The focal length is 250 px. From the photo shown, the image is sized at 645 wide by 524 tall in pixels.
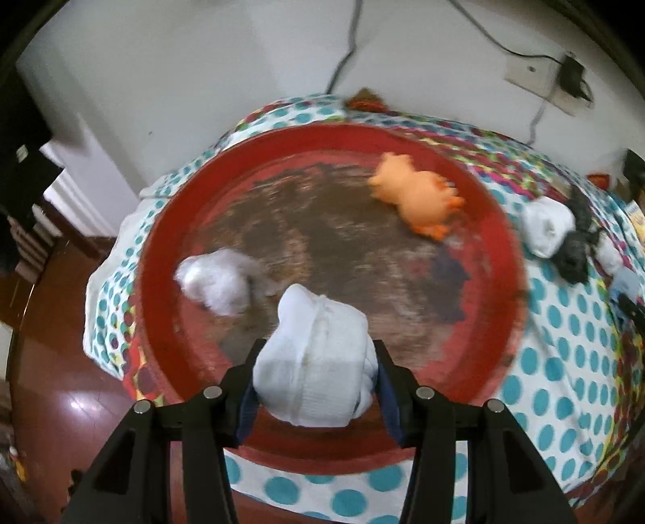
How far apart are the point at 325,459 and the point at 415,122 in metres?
0.43

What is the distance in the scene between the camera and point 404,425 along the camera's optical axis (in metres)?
0.06

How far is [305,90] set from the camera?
0.34m

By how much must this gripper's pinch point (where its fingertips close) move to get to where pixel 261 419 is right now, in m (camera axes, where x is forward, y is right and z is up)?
(0.015, -0.039, -0.062)

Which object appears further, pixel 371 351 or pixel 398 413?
pixel 371 351

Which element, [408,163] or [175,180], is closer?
[408,163]

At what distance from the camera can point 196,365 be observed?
0.547ft

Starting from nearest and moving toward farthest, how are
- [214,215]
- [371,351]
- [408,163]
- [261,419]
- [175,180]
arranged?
[371,351] → [261,419] → [408,163] → [214,215] → [175,180]

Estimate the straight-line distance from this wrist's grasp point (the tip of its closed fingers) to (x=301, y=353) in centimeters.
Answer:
4.7

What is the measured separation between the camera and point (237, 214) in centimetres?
23.9

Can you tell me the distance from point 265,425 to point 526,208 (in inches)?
11.51

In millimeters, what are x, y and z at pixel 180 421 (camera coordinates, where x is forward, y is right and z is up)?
(63, -46, -47)

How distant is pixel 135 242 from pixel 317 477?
566 mm

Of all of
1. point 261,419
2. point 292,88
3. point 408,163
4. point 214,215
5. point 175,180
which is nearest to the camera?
point 261,419

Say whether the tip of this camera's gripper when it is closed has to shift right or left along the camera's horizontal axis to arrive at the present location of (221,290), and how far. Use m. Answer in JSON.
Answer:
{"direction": "left", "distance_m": 0.064}

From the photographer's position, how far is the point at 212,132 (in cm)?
43.7

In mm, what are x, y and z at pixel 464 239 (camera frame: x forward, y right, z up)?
(204, 138, 37)

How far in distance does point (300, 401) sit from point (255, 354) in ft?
0.09

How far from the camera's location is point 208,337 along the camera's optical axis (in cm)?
17.9

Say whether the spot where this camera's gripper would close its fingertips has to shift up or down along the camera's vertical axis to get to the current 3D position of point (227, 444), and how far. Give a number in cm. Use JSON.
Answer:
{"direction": "down", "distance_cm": 1.7}

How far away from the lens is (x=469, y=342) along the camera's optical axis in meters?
0.16

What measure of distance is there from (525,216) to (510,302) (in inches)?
3.99

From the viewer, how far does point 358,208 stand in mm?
230

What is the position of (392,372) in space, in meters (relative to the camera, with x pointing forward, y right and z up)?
(0.087, 0.028, -0.036)

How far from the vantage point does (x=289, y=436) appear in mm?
137

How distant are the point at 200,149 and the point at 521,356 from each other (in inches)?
26.51

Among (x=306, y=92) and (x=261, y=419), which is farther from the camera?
(x=306, y=92)
